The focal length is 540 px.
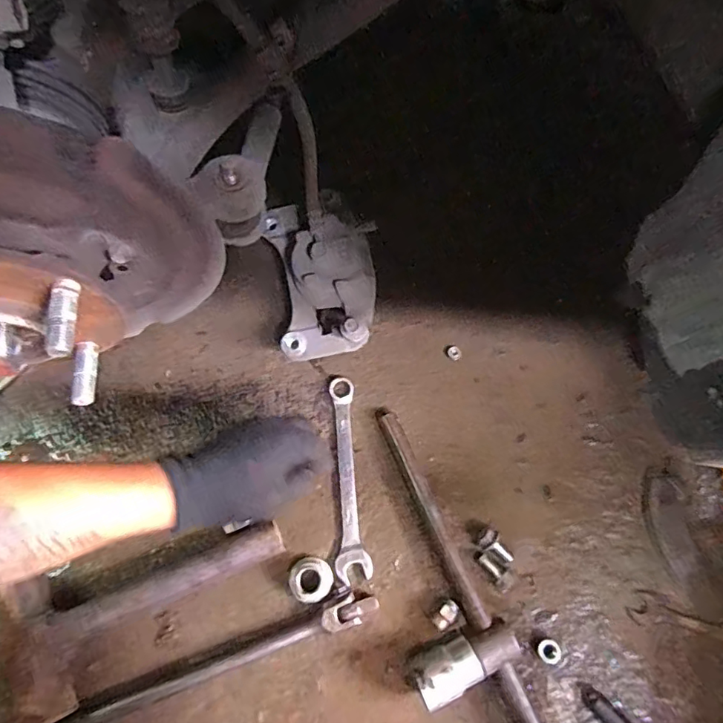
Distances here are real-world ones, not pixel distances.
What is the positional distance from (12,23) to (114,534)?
304 millimetres

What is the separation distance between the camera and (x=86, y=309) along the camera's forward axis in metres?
0.286

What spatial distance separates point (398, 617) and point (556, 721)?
0.526ft

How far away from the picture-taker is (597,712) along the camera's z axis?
1.549 feet

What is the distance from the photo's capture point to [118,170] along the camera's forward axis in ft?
0.810

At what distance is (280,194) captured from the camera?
0.553 m

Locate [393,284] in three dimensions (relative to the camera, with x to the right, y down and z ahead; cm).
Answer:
(3.7, -9.1, 63.5)

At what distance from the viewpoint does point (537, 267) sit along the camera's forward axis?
60.0 centimetres

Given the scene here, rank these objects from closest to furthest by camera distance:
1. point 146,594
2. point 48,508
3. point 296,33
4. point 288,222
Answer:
point 48,508 → point 296,33 → point 146,594 → point 288,222

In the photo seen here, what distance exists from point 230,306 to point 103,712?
406 mm

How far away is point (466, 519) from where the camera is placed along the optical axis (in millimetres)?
541

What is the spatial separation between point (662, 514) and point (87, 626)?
21.62 inches

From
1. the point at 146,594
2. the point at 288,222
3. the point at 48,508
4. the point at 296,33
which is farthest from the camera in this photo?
the point at 288,222

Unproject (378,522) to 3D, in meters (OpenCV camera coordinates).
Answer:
(0.018, 0.163, 0.539)

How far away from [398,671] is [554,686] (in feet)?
0.465

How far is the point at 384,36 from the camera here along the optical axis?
1.560ft

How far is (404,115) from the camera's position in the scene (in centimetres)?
53.6

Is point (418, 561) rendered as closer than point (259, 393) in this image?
Yes

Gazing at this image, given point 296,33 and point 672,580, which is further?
point 672,580

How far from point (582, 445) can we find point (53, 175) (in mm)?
518

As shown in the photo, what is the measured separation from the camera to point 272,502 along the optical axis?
0.441 m

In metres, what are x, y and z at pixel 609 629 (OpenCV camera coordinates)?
(0.231, 0.248, 0.497)
